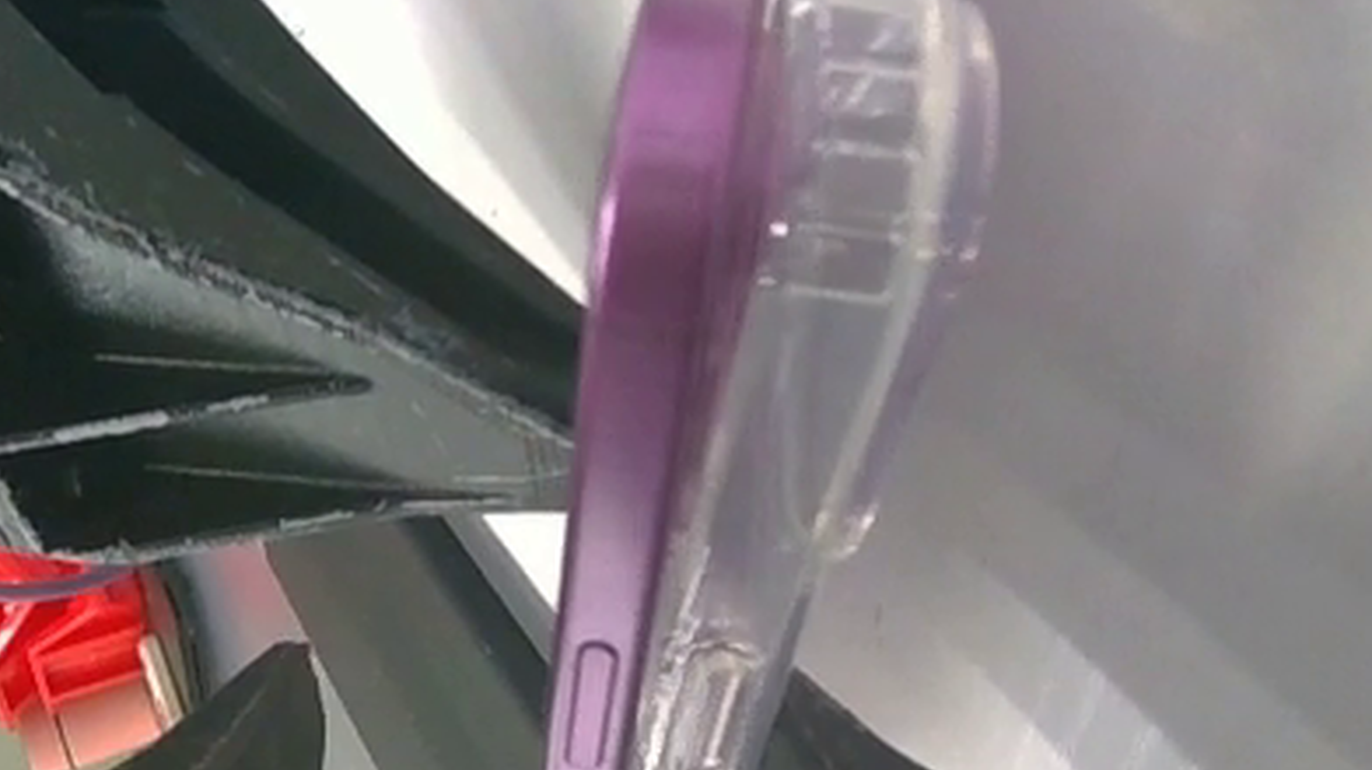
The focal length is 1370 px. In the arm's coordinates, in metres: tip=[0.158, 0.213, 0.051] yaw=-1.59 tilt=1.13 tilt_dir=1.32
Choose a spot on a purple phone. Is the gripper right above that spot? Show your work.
Purple phone: pixel (701, 96)
Where the gripper would land: (850, 553)
Gap right in the image ≈ 0.024 m (measured in the arm's xy plane; from this camera angle, the point appears left of the landing spot)
Gap up in the image ≈ 0.072 m
Image right, in the arm's axes = (cos(yaw), sin(yaw)) = (cos(-1.59), sin(-1.59)) = (-0.019, -1.000)
Image up, in the arm's axes = (-sin(yaw), cos(yaw)) = (1.000, -0.019)
Move = gap right × image right + gap up × image up = 0.024 × (-0.019, -1.000) + 0.072 × (1.000, -0.019) = (0.072, -0.025) m
New position = tip + move = (0.158, 0.213) + (0.072, -0.025) = (0.230, 0.188) m
Length of the move = √(0.072² + (-0.025)²) = 0.076 m
Lined up (within 0.02 m)? 0.076 ≥ 0.02, so no
